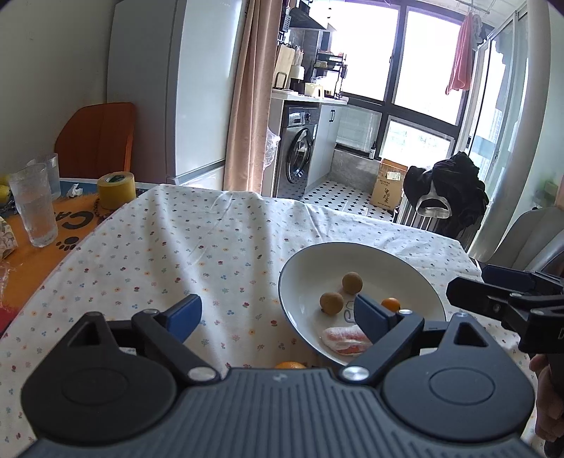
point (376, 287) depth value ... 33 cm
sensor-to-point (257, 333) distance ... 26 cm
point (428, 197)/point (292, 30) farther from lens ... point (292, 30)
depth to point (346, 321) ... 28 cm
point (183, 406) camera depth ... 5 cm
